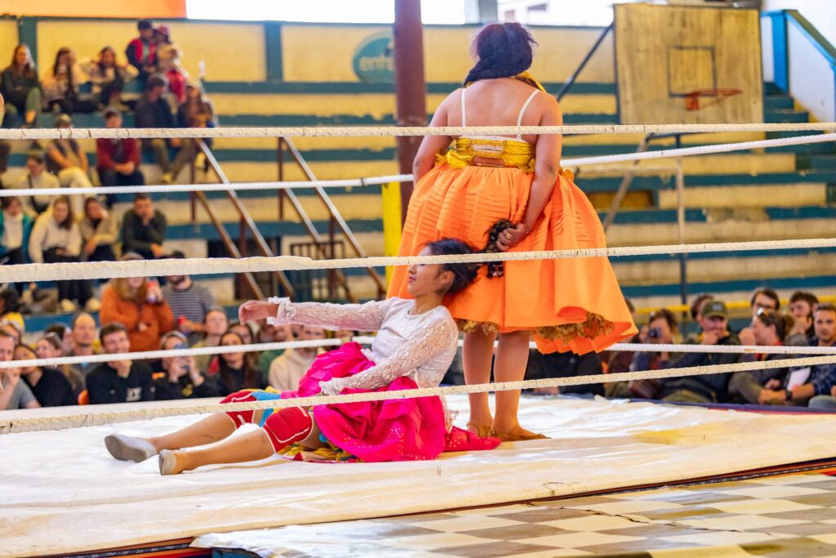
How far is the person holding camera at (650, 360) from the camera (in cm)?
863.6
